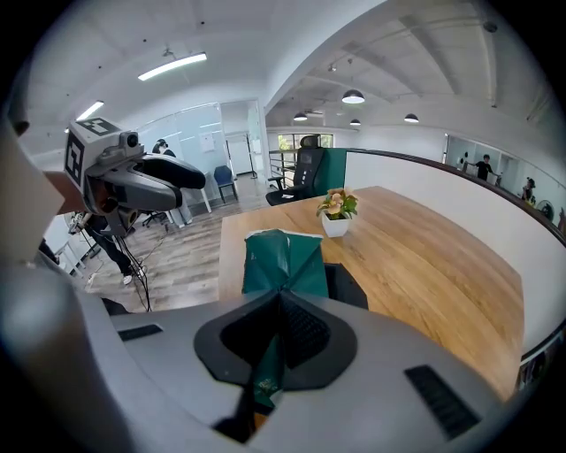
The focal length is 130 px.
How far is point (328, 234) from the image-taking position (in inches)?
16.10

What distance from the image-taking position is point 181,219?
7.351 ft

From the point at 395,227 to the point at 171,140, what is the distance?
4.215 m

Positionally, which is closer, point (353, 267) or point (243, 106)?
point (353, 267)

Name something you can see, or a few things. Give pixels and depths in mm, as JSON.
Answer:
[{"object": "small potted plant", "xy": [336, 210], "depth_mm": 343}, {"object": "green tissue", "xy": [284, 259], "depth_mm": 118}]

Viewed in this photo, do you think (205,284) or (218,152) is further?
(218,152)

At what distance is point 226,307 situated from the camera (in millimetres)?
71

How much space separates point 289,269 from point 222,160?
3.726 m

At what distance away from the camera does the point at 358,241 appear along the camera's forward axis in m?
0.377

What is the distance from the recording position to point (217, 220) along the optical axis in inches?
89.66

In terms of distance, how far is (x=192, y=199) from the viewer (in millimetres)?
3008

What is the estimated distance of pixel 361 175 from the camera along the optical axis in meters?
0.960

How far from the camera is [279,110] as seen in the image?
4.025 meters

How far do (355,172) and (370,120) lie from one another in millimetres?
6132

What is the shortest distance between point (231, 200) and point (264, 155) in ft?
5.093

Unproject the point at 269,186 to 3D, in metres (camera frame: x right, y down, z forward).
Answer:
(-0.459, -1.113, 3.854)

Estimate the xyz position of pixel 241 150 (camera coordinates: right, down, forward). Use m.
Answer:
(-1.562, -2.657, 4.386)
